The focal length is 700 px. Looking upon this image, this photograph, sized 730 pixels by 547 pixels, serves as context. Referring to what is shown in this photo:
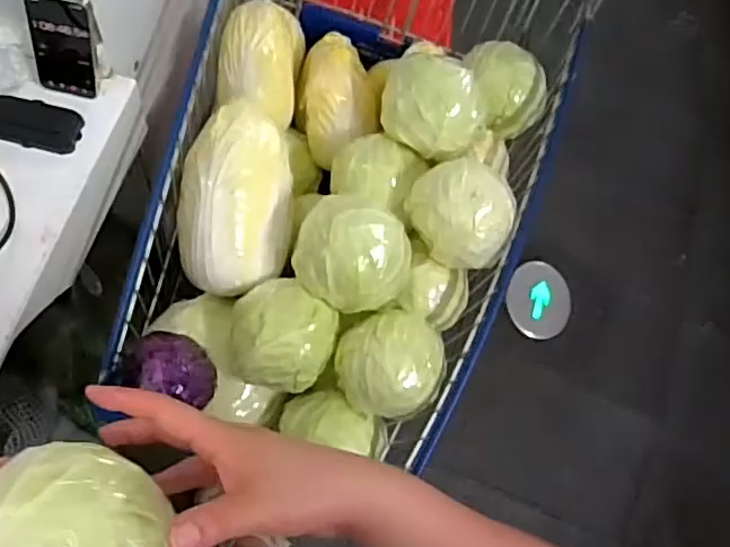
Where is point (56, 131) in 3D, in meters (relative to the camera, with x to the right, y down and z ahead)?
(-0.323, -0.160, 0.686)

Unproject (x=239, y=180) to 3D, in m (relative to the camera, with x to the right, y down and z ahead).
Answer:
(-0.138, -0.104, 0.764)

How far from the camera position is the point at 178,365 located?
0.69 metres

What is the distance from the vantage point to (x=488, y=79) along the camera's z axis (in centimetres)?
81.7

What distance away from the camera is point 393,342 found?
72.0cm

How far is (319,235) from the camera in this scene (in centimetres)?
71.1

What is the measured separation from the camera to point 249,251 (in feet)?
2.56

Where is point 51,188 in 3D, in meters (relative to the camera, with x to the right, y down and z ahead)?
(-0.324, -0.094, 0.671)

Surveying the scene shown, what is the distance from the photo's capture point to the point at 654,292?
1607mm

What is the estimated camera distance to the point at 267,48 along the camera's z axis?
2.621 ft

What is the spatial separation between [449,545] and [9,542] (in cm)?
23.5

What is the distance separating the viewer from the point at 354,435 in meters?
0.75

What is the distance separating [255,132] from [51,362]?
601 millimetres

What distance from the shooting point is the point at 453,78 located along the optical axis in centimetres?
74.6
